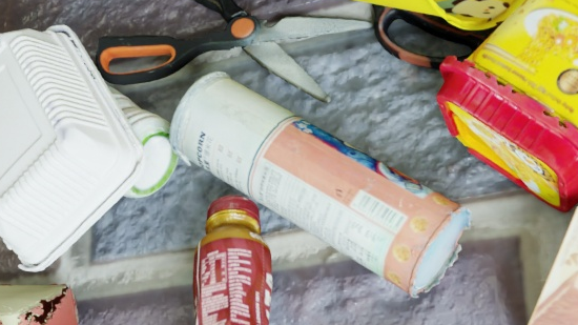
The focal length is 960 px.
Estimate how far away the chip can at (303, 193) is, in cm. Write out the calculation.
Edge pixels: (182, 96), (455, 260)
Actual size parallel to the image plane ≈ 22.3 cm
Apparent size = sqrt((455 - 182)^2 + (260 - 96)^2) = 318 px
Distance = focal length * actual size / apparent size = 960 * 22.3 / 318 = 67.3 cm
